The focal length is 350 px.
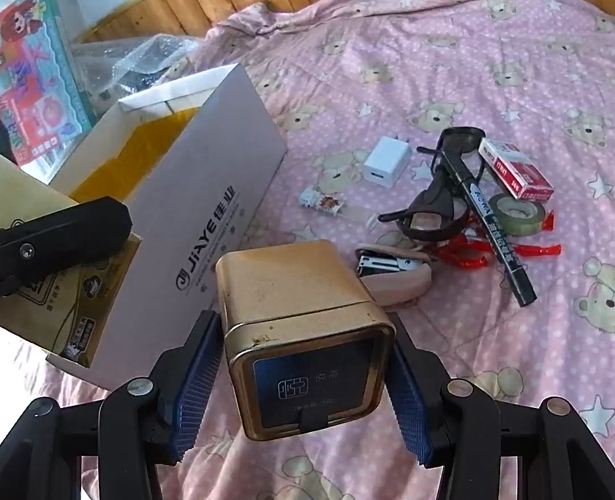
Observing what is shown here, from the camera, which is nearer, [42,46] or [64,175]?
[64,175]

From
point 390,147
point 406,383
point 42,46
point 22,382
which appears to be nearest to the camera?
point 406,383

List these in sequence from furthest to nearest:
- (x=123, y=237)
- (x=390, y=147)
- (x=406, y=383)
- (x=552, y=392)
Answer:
(x=390, y=147) → (x=552, y=392) → (x=123, y=237) → (x=406, y=383)

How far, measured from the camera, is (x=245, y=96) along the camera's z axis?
32.0 cm

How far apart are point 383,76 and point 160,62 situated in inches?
22.83

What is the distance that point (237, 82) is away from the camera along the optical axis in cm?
30.6

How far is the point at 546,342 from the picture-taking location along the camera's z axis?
187mm

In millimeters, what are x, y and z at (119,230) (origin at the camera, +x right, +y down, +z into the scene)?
(-63, -6, 105)

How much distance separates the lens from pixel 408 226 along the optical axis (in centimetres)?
24.7

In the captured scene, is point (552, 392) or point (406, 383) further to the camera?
point (552, 392)

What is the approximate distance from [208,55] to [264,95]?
0.242 m

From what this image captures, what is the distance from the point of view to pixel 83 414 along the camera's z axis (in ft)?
0.220

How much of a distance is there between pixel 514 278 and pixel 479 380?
0.071 metres

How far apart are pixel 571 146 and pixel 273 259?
1.030 ft

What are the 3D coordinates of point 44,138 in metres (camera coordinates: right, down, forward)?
(-0.755, -0.307, 0.763)

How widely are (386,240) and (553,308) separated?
0.473 ft

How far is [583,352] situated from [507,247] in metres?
0.094

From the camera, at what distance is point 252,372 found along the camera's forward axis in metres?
0.087

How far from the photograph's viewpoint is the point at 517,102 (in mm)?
311

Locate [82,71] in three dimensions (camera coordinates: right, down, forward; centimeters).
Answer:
(-64.2, -49.9, 75.7)

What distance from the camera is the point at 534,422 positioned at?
6.5cm

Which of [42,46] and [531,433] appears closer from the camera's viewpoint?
[531,433]

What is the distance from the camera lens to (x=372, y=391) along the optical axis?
0.102 metres
